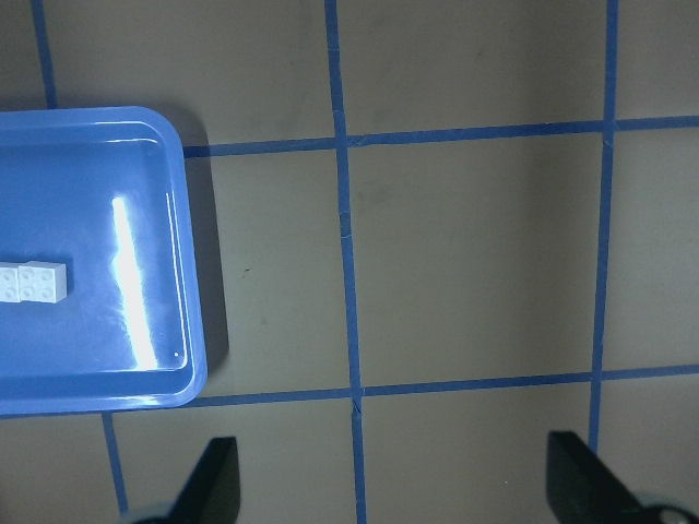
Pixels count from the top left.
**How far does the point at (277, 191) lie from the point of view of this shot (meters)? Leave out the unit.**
0.452

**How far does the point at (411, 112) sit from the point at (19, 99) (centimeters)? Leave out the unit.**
33.6

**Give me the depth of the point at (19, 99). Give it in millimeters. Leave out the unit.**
432

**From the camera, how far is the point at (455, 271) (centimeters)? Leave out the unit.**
47.2

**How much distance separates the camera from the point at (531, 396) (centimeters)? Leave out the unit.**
50.1

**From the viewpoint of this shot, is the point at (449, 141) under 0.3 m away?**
no

